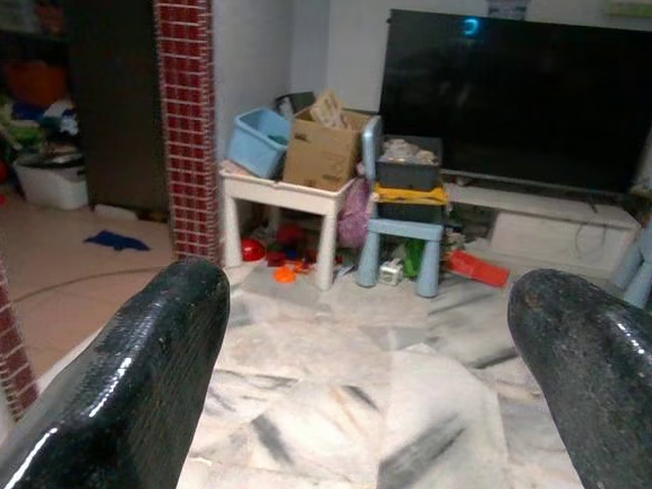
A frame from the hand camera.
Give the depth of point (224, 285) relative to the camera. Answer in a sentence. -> It's about 3.8 inches away.
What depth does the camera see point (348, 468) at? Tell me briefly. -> Close to 42.3 inches.
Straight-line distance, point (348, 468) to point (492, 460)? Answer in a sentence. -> The distance is about 14.4 inches.
